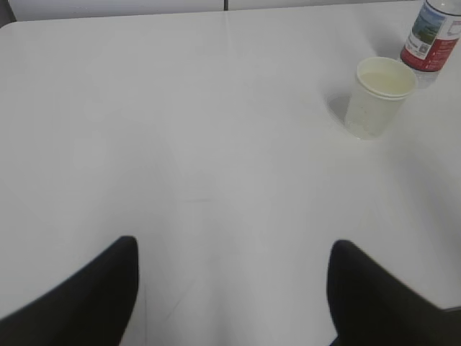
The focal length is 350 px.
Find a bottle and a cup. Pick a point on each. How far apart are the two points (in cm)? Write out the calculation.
Bottle: at (435, 36), depth: about 44.9 cm
Cup: at (380, 96), depth: about 40.2 cm
Difference across the image: about 12.1 cm
Depth difference = 44.9 - 40.2 = 4.7 cm
Straight-line distance = sqrt(difference across the image^2 + depth difference^2) = sqrt(12.1^2 + 4.7^2) = 13.0 cm
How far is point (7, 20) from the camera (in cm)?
67.1
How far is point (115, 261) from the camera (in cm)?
9.8
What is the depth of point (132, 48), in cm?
58.9
